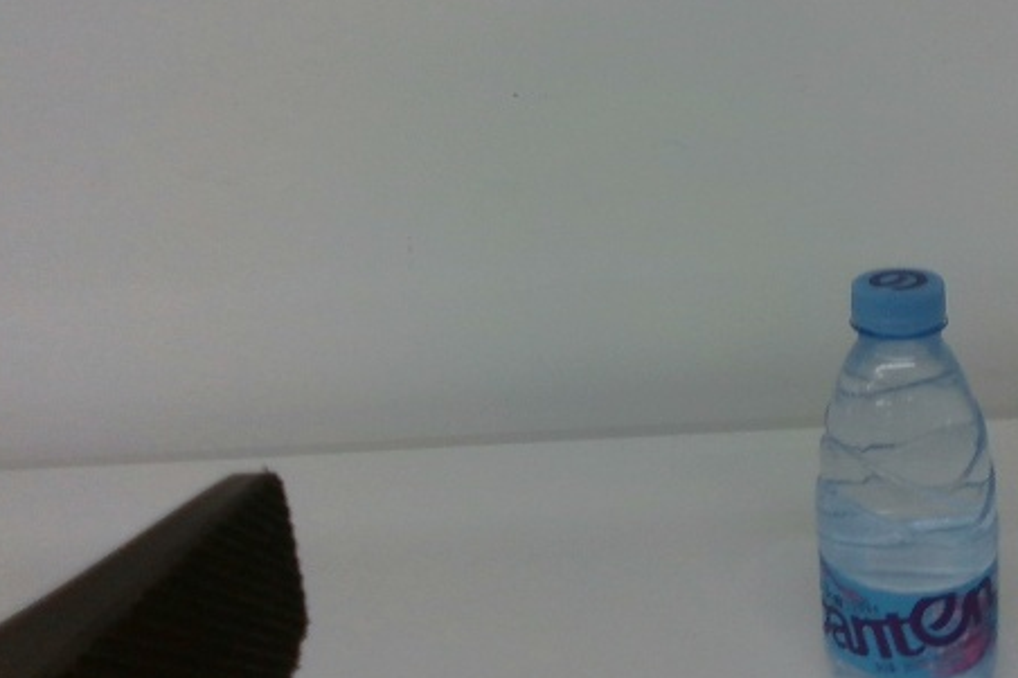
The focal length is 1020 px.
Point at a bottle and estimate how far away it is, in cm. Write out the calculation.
Location: (908, 528)
Endpoints: (820, 477), (994, 477)
Size in the image = 994 - 820 = 174 px
Real size ≈ 5.9 cm
Depth = focal length · real size / size in the image = 1020 · 5.9 / 174 = 34.6 cm
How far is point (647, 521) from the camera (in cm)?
52.5
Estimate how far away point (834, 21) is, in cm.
57.6
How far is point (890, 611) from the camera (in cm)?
35.4
